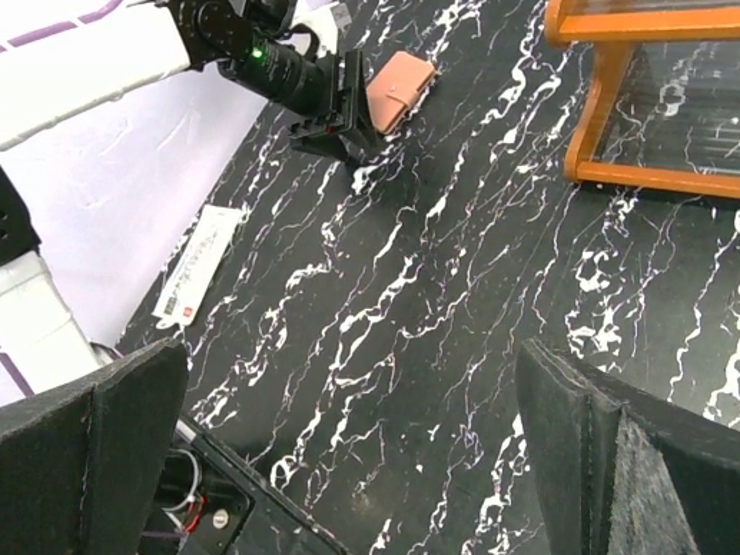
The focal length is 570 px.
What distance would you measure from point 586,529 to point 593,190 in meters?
0.486

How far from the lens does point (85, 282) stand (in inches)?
30.79

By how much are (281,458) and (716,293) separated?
1.425ft

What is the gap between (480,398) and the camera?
19.93 inches

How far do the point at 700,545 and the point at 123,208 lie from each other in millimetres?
825

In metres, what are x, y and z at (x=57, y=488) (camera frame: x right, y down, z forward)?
(-0.053, 0.036, 0.096)

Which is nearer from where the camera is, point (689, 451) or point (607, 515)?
point (689, 451)

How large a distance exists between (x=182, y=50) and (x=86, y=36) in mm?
75

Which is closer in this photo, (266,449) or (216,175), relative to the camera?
(266,449)

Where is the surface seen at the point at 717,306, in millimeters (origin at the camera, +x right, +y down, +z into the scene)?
(277, 23, 440)

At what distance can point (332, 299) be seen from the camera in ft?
2.102

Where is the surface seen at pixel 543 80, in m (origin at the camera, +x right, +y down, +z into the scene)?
(0.193, -0.219, 0.623)

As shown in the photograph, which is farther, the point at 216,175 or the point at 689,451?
the point at 216,175

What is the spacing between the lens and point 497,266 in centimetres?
55.4

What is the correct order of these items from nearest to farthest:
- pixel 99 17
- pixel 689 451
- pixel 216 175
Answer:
pixel 689 451, pixel 99 17, pixel 216 175

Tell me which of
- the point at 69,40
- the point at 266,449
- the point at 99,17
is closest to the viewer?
the point at 69,40

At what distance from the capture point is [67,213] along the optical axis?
74.0cm

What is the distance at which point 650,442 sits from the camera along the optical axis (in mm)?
80

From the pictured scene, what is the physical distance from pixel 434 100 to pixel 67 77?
0.413 m

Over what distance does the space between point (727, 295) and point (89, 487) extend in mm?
476

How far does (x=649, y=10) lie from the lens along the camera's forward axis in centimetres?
42.5

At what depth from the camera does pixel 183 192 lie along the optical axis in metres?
0.847

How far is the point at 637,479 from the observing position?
0.278 feet
